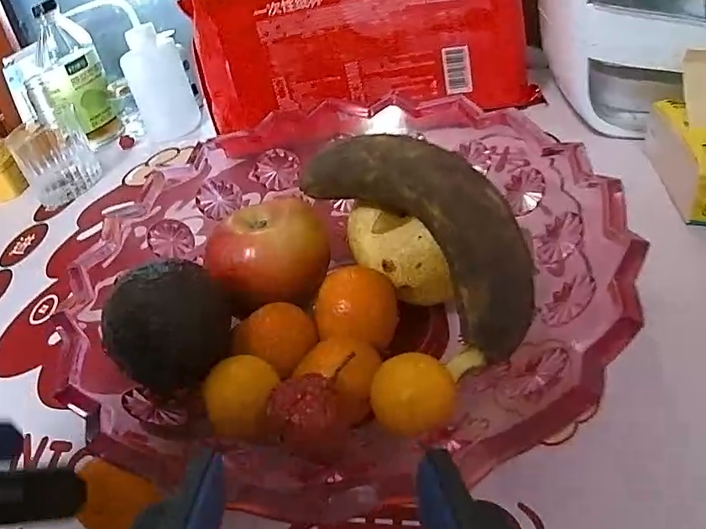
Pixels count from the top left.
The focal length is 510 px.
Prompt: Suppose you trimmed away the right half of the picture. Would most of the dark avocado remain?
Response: yes

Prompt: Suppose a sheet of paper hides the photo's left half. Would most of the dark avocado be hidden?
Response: yes

